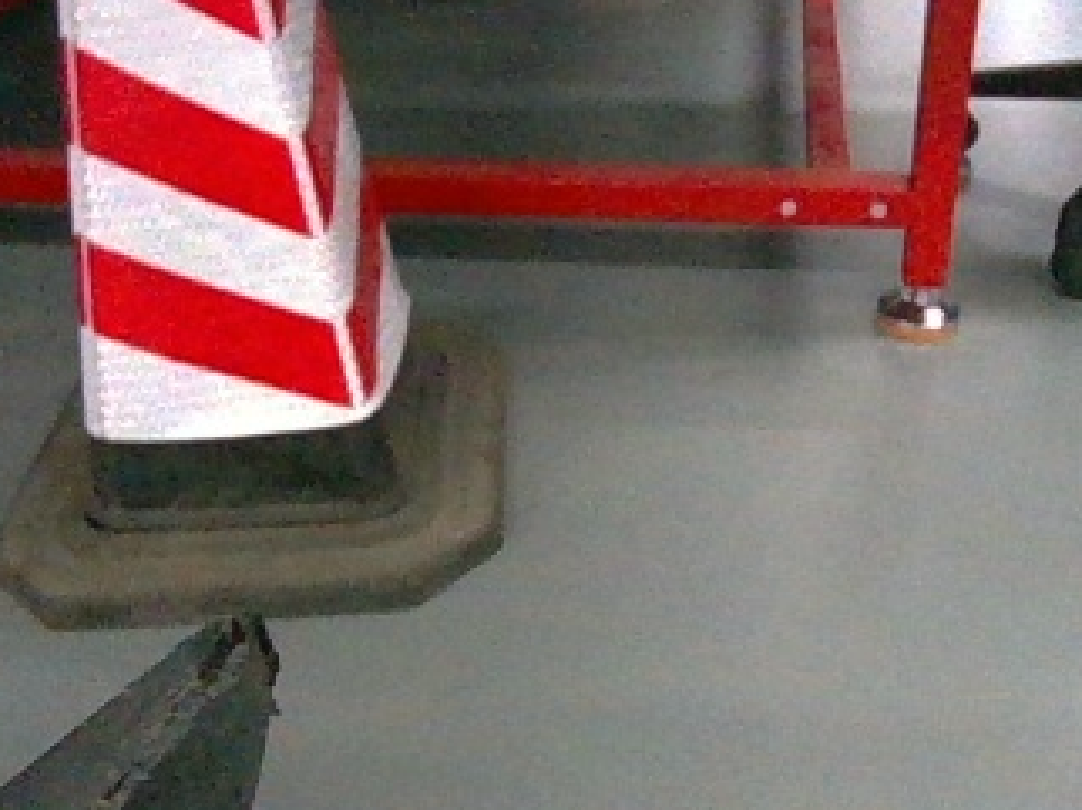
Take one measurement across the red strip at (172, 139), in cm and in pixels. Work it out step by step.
True span ~ 15.2 cm
Opposite edges: (74, 96), (301, 197)
Span in the image = sqrt((301 - 74)**2 + (197 - 96)**2) = 248 px
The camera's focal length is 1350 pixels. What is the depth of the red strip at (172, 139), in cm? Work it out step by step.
Depth = focal length * true span / span in the image = 1350 * 15.2 / 248 = 82.7 cm
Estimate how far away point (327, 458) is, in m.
0.975
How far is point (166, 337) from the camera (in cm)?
92.2
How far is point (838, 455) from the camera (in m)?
1.113
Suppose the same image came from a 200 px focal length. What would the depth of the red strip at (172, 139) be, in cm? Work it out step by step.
Depth = focal length * true span / span in the image = 200 * 15.2 / 248 = 12.3 cm
